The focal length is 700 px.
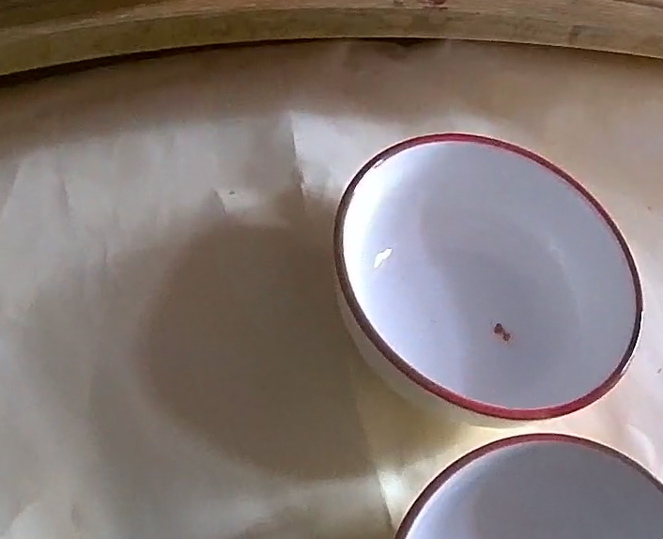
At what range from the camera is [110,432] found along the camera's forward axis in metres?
0.174

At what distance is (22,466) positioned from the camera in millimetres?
166

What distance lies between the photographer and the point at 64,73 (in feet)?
0.717

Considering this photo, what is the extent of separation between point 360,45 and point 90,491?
0.564 feet

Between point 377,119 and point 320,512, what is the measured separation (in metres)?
0.132

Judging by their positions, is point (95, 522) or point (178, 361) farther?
point (178, 361)

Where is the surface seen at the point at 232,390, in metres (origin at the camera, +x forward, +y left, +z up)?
(0.184, 0.027, -0.031)

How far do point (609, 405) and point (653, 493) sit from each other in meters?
0.054

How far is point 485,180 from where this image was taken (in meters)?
0.205

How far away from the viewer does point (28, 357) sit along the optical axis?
181 millimetres

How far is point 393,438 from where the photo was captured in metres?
0.184

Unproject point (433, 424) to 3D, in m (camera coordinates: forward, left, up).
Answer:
(0.188, -0.028, -0.042)

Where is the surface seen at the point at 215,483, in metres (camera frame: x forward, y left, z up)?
(0.171, 0.030, -0.053)

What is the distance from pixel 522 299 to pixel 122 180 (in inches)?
4.98

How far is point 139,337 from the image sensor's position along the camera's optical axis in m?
0.188

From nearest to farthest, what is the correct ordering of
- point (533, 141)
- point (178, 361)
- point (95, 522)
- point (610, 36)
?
point (95, 522) → point (178, 361) → point (610, 36) → point (533, 141)

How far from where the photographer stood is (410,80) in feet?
0.807

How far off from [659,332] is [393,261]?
97mm

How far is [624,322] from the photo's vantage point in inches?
7.16

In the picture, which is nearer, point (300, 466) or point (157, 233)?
point (300, 466)

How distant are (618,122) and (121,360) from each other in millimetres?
194

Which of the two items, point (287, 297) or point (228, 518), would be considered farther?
point (287, 297)

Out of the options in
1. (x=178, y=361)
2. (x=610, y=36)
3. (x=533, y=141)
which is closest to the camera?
(x=178, y=361)
